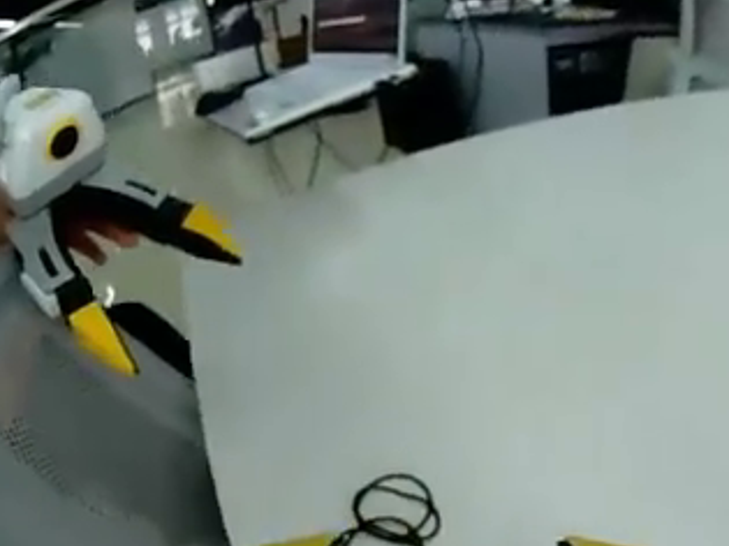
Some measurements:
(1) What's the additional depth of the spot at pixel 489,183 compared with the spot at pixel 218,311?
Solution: Around 11.2 cm.
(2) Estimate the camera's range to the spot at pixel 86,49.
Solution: Around 447.0 cm.
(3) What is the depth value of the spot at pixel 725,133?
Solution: Around 62.4 cm.
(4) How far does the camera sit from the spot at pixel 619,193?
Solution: Around 50.1 cm.
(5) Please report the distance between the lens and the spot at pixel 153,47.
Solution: Around 483.3 cm.
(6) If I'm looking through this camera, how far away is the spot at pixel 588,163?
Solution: Around 57.9 cm.
